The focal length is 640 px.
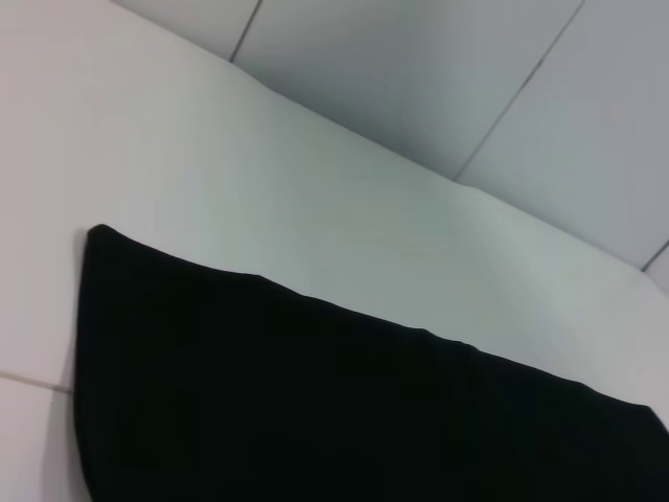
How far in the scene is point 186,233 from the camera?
42.1 cm

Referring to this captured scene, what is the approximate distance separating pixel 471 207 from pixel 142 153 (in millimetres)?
485

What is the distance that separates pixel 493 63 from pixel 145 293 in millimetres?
629

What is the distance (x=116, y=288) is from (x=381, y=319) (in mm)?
200

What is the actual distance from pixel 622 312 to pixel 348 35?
19.09 inches

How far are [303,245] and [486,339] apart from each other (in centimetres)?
17.6

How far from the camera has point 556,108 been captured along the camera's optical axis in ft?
2.857

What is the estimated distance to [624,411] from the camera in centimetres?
56.1

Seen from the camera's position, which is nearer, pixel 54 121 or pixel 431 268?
pixel 54 121

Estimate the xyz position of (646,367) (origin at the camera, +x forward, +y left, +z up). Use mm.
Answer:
(690, -342, -121)

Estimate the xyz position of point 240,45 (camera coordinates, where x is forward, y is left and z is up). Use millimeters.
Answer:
(759, 102, 248)

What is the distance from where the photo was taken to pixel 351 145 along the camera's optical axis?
778mm

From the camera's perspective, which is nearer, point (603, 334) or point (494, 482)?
point (494, 482)

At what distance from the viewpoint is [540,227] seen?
3.075ft

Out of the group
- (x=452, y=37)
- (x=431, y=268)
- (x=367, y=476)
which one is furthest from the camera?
(x=452, y=37)

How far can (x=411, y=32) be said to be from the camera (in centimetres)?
78.7

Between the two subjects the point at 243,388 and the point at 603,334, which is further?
the point at 603,334

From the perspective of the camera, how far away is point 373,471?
0.333 meters

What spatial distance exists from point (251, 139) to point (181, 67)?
0.414 ft

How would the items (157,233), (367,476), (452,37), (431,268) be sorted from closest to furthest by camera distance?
(367,476)
(157,233)
(431,268)
(452,37)

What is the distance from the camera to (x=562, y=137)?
896mm

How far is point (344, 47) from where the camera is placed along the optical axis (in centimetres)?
78.3

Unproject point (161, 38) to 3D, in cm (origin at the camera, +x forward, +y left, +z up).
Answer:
(70.6, 18.2, 23.9)
